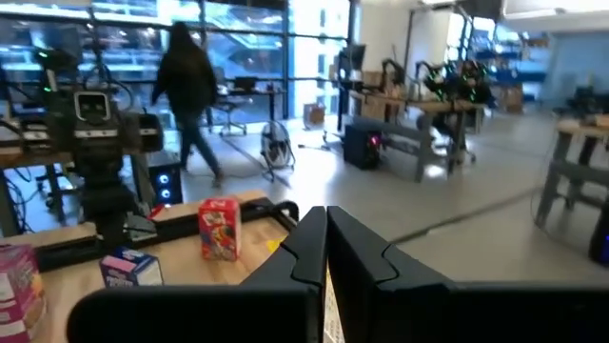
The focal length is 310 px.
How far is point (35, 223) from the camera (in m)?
2.22
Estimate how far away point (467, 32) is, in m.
4.48
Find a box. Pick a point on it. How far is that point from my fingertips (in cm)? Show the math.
Where the fingertips would meet: at (333, 221), depth ≈ 10.9 cm
Box: at (219, 210), depth ≈ 60.1 cm
Ahead = object depth − fingertip depth = 60.1 − 10.9 = 49.2 cm
Right of the fingertips ≈ -17.3 cm
Down from the fingertips ≈ 6.1 cm
Distance = √(ahead² + right² + down²) = √(49.2² + (-17.3)² + 6.1²) = 52.5 cm
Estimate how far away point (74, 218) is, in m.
2.32
